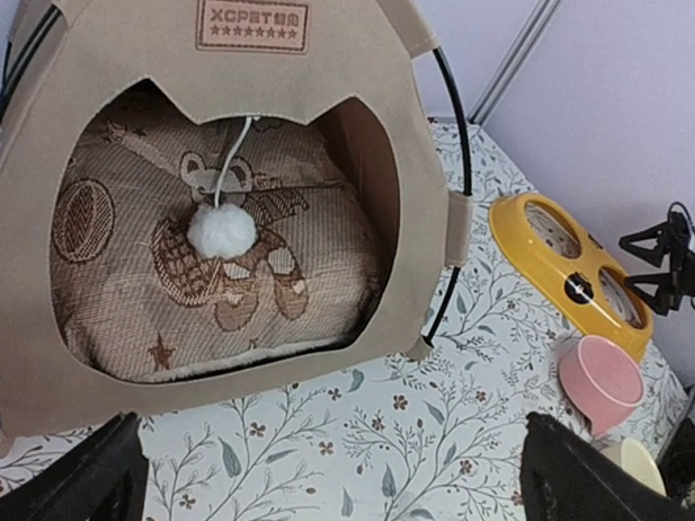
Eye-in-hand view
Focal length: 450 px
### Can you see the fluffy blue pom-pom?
Nope.

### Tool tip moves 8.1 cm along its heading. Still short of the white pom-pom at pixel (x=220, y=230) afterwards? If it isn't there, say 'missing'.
Yep.

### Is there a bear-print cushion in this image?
Yep.

